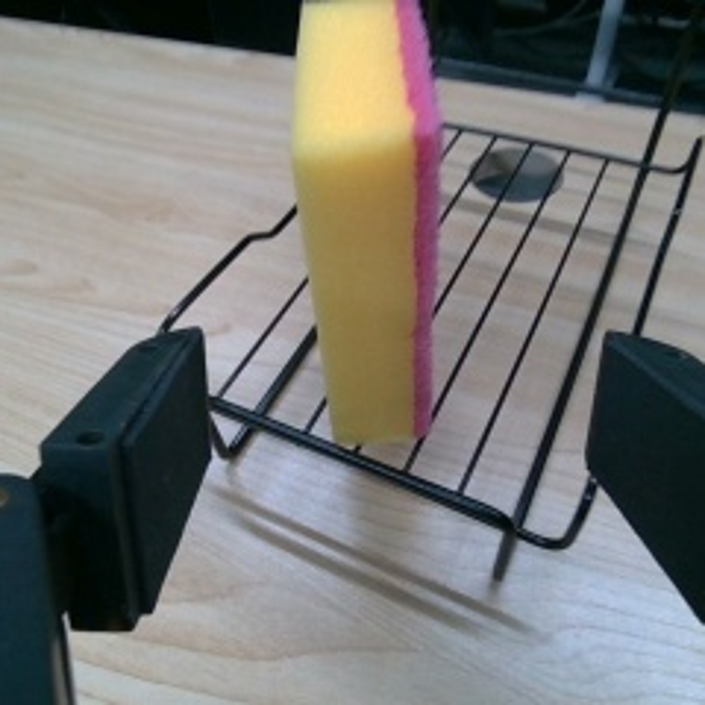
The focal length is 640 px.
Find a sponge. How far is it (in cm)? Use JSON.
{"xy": [365, 95], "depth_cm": 13.0}
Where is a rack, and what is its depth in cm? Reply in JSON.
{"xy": [559, 212], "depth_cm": 32.0}
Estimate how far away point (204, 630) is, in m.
0.205
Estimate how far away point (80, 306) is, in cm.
30.6
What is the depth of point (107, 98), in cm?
43.7
